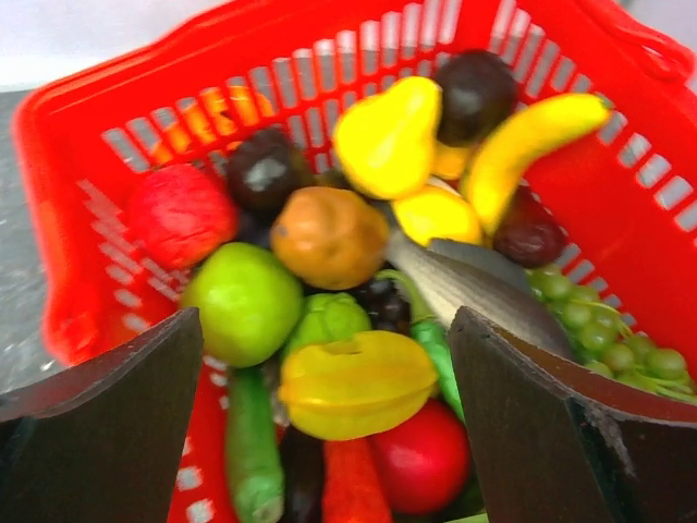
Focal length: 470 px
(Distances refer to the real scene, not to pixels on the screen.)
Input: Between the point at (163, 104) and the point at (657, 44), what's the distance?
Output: 26.8 centimetres
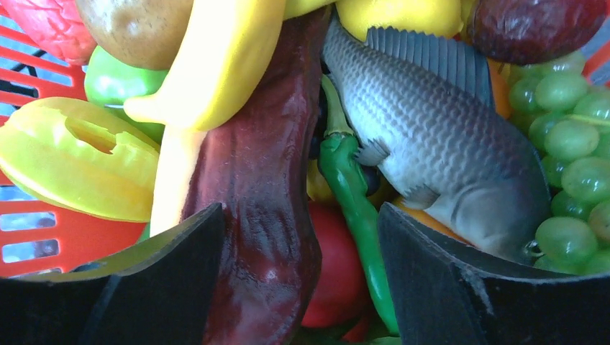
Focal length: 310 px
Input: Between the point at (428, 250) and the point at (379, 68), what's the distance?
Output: 10.8 centimetres
